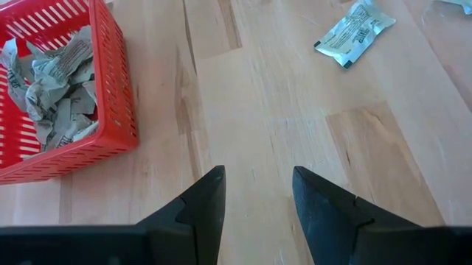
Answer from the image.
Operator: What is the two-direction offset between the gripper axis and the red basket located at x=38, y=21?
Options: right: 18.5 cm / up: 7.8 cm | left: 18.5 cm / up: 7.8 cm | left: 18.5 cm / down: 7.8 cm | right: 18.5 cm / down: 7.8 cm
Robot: left: 18.5 cm / up: 7.8 cm
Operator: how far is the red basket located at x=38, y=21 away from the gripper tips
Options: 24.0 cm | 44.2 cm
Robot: 24.0 cm
